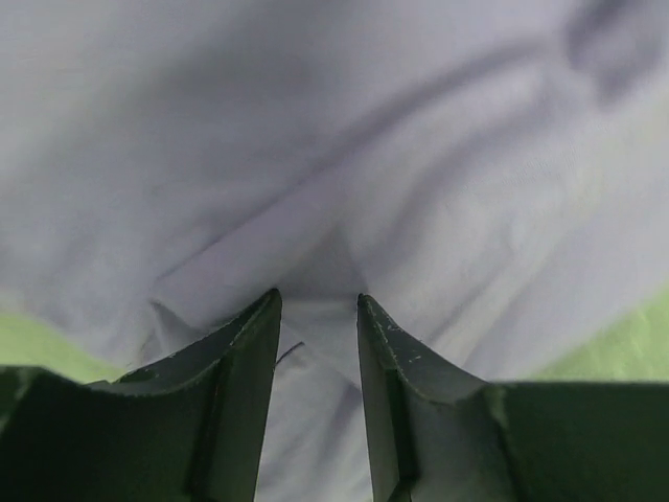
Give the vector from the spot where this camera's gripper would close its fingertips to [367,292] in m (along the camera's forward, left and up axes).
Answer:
(0.020, -0.020, 0.002)

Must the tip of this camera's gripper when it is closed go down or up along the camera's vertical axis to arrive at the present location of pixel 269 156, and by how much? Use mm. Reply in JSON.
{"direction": "up", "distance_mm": 50}

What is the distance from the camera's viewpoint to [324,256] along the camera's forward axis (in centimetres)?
15.7

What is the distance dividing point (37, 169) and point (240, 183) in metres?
0.058

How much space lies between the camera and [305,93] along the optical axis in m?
0.127

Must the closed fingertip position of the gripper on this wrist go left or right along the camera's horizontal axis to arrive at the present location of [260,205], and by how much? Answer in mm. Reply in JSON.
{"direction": "left", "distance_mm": 20}

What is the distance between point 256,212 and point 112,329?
6.5cm

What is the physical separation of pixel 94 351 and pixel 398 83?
0.460 feet

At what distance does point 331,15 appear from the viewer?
0.117 metres

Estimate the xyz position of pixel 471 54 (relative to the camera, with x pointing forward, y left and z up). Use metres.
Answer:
(0.134, -0.046, 0.066)

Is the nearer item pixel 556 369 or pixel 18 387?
pixel 18 387

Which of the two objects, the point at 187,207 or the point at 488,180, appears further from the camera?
the point at 488,180

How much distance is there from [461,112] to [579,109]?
4.9 cm

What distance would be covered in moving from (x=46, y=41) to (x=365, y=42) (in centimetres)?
8.5

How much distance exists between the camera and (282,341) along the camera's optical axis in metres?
0.170

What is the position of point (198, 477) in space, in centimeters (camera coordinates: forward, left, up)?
(7.0, 2.3, -3.9)

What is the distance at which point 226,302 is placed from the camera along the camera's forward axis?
0.152 meters

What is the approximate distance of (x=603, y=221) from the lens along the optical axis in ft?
0.615

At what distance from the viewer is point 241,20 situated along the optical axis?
0.111 meters

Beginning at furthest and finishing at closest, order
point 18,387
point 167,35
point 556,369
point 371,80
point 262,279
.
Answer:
1. point 556,369
2. point 262,279
3. point 371,80
4. point 167,35
5. point 18,387

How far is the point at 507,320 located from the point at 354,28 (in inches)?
5.91

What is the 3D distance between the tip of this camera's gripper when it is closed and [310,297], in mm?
15

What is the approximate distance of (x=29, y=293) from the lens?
0.128 m

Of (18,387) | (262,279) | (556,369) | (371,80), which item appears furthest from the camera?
(556,369)

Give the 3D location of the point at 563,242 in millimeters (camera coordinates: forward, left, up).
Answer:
(188, -107, 5)

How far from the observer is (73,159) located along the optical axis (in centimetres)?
11.5

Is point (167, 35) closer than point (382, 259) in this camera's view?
Yes
